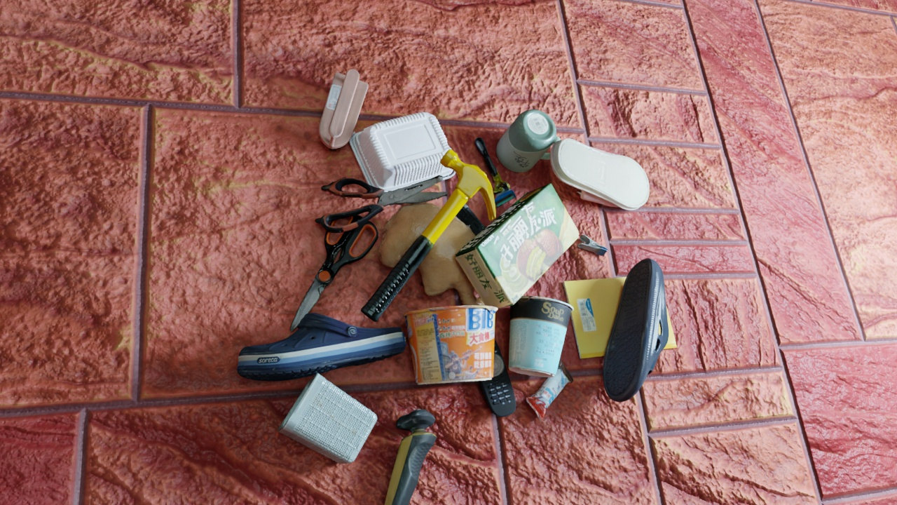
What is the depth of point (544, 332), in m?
1.019
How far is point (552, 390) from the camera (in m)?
1.075
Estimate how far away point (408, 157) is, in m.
1.116
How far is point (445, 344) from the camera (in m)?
0.949
